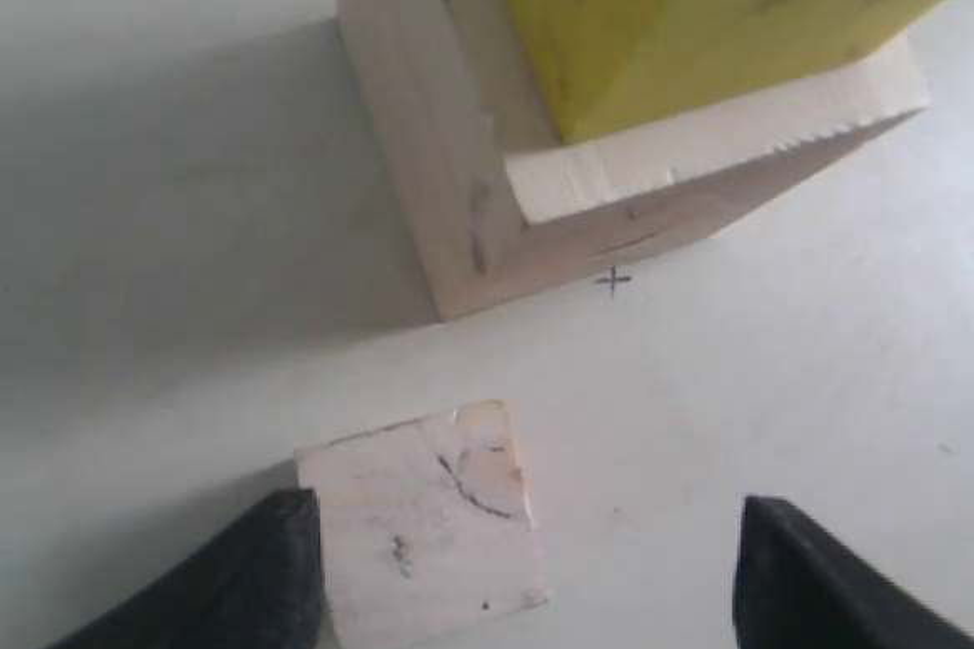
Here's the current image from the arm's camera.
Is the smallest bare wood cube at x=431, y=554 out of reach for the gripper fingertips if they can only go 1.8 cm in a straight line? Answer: yes
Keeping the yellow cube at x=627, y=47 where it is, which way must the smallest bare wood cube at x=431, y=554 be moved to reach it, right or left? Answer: right
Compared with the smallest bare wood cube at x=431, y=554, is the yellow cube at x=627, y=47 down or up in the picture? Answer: up
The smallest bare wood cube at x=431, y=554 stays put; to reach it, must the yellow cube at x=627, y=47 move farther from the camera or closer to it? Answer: farther
